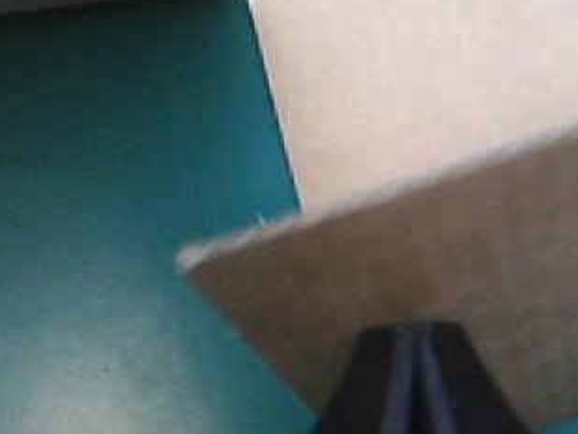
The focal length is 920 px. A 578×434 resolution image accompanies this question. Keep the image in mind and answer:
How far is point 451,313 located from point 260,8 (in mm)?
97

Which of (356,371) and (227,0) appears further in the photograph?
(227,0)

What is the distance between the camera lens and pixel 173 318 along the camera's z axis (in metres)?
0.19

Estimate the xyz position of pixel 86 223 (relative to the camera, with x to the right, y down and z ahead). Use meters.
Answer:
(-0.041, 0.001, 0.198)

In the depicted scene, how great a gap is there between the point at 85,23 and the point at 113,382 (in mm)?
75

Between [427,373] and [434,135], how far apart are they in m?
0.09

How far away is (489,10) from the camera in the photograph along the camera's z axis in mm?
184

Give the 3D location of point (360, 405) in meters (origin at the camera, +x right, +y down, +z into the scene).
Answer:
(0.007, 0.019, 0.096)

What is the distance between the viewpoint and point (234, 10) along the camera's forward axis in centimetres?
19.5

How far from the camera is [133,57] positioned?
0.650 ft

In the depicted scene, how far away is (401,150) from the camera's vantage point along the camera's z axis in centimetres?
18.6

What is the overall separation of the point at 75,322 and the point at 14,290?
15 mm

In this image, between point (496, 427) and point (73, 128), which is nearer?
point (496, 427)

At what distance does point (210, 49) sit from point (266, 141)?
0.02 metres

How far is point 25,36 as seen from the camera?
0.665 ft

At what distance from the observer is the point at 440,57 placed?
7.31 inches

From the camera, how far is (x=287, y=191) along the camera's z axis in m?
0.19

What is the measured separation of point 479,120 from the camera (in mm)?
184

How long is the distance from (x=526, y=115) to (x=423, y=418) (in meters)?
0.10

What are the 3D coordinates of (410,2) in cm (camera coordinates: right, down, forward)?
(2.5, -4.4, 18.8)

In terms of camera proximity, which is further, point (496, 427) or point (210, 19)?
point (210, 19)
